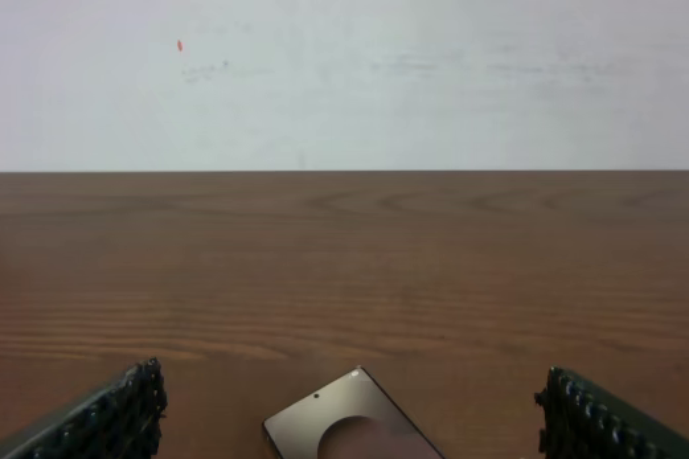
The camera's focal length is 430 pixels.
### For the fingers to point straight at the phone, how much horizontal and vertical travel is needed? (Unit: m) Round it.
left: 0.01 metres; down: 0.14 metres

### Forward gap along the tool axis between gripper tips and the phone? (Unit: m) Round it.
0.11 metres

